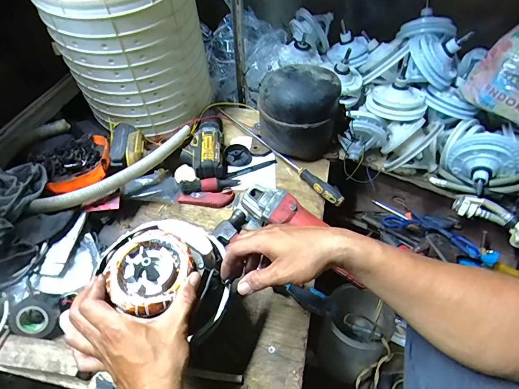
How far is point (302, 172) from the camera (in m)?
0.729
